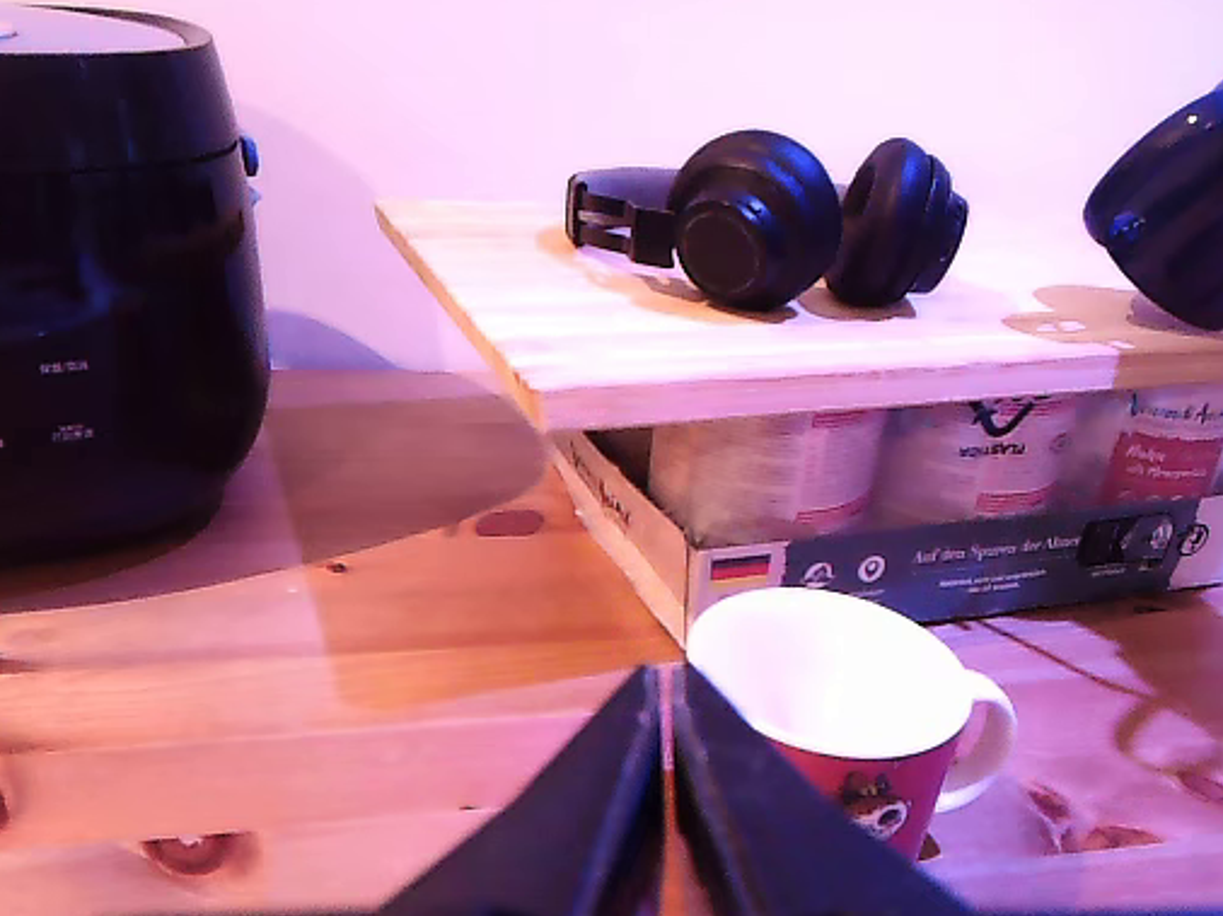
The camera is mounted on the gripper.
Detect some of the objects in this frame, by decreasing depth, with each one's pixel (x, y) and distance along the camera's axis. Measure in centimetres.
white food can: [999, 458]; 48.6 cm
white food can: [789, 474]; 45.1 cm
black headphones: [752, 218]; 43.4 cm
red and white mug: [864, 699]; 31.9 cm

